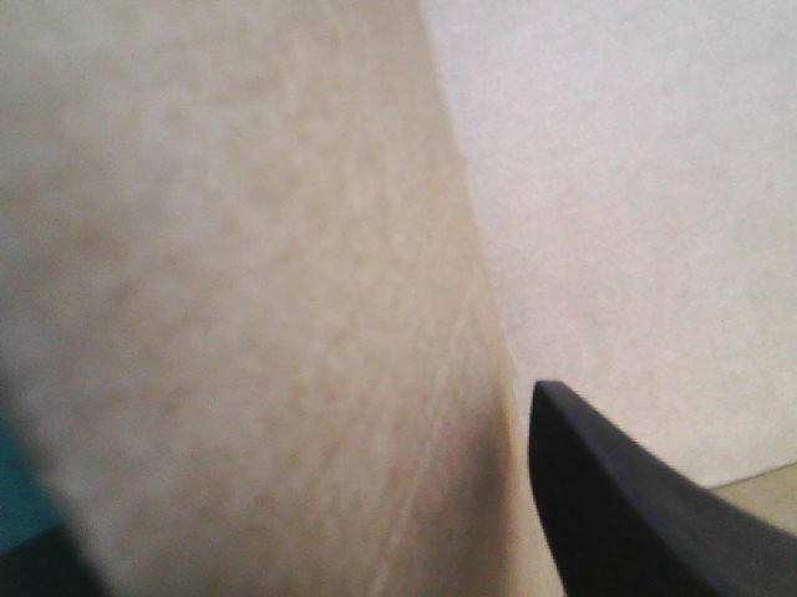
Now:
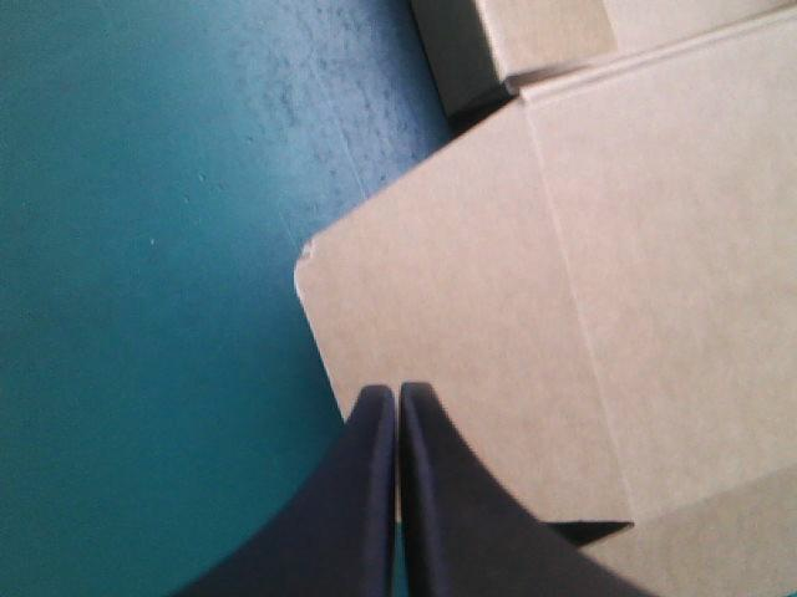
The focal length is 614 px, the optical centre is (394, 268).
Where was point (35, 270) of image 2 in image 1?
out of view
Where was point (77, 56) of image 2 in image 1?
out of view
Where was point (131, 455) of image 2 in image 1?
out of view
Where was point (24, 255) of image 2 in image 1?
out of view
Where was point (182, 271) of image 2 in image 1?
out of view
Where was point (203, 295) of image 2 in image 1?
out of view
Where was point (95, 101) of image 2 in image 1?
out of view
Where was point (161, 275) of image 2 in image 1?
out of view
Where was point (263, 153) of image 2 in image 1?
out of view
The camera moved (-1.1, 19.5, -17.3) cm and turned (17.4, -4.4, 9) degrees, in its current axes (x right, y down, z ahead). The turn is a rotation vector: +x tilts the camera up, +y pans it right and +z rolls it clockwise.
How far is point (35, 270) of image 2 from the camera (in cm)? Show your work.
Match in image 1: out of view, so can't triangulate
Depth ≈ 28.9 cm
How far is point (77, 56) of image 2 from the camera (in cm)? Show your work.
Match in image 1: out of view, so can't triangulate
Depth ≈ 29.7 cm
